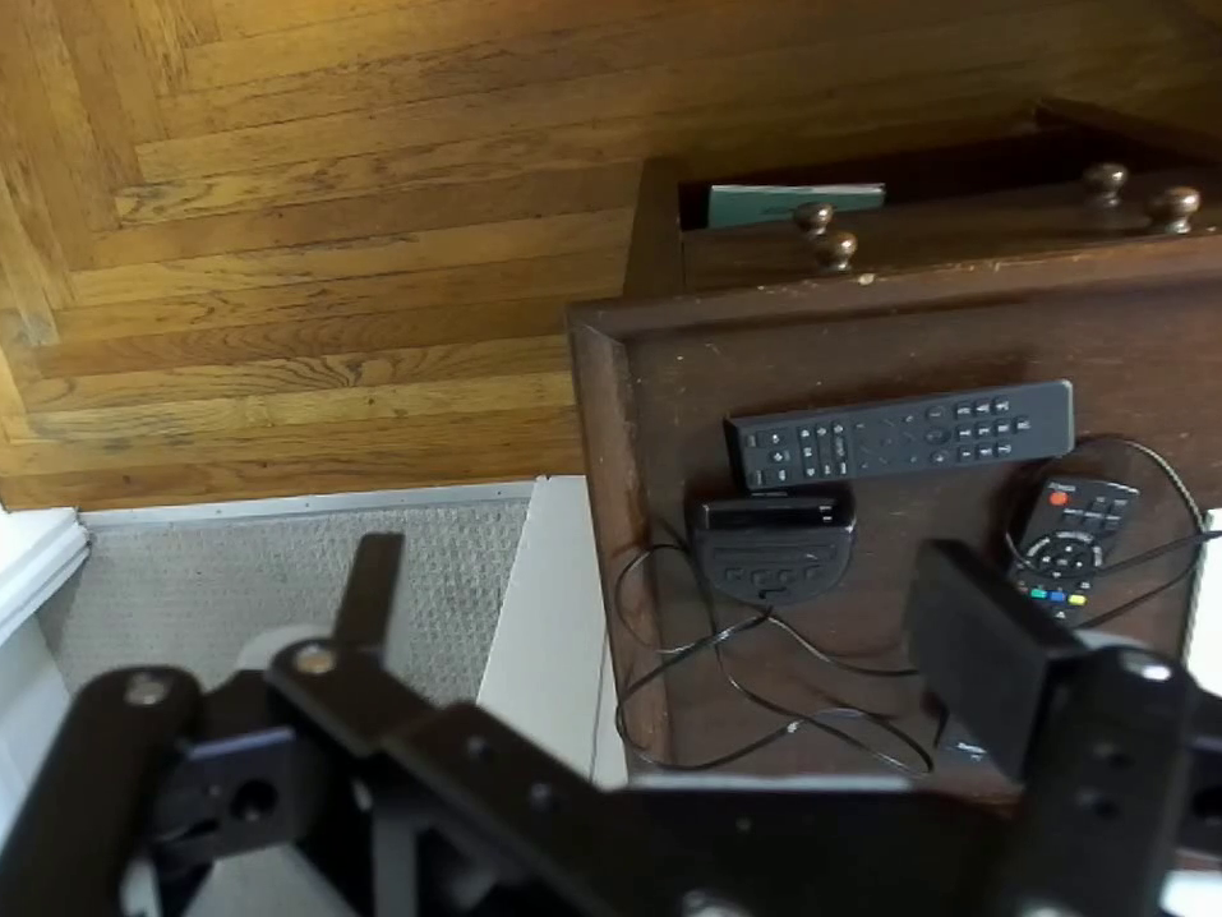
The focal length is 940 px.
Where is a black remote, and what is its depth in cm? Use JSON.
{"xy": [1000, 423], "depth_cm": 51.2}
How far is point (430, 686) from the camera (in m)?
1.563
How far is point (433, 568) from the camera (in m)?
1.461
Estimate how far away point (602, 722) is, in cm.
66.2
